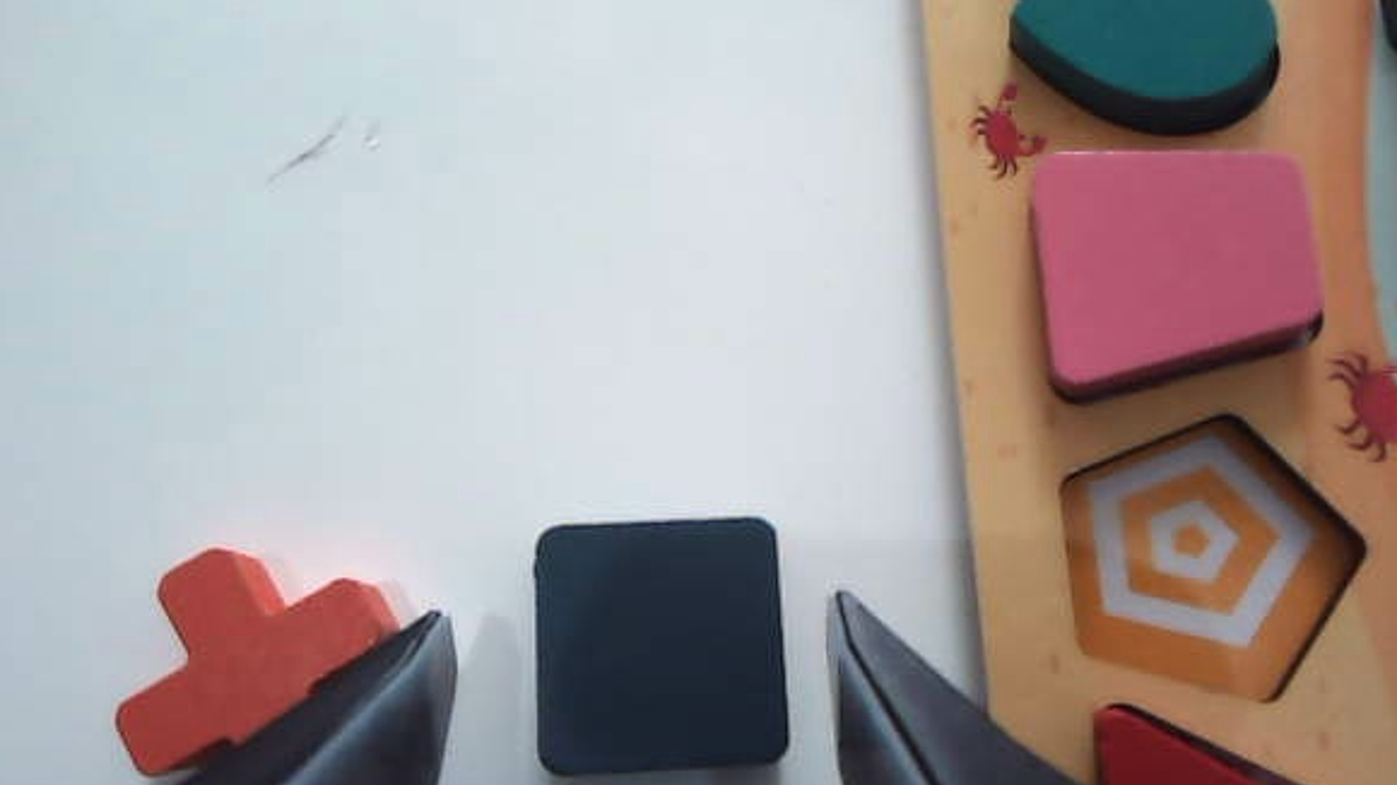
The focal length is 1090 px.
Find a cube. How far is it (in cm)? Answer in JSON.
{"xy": [663, 641], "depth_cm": 13.5}
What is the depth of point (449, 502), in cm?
16.9
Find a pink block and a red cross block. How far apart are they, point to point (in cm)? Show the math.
Pink block: pixel (1179, 270), depth: about 15.4 cm
Red cross block: pixel (244, 656), depth: about 14.8 cm
Difference across the image: about 13.9 cm
Depth difference = 15.4 - 14.8 = 0.6 cm
Straight-line distance = sqrt(difference across the image^2 + depth difference^2) = sqrt(13.9^2 + 0.6^2) = 13.9 cm
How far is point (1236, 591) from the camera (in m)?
0.15
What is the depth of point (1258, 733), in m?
0.15
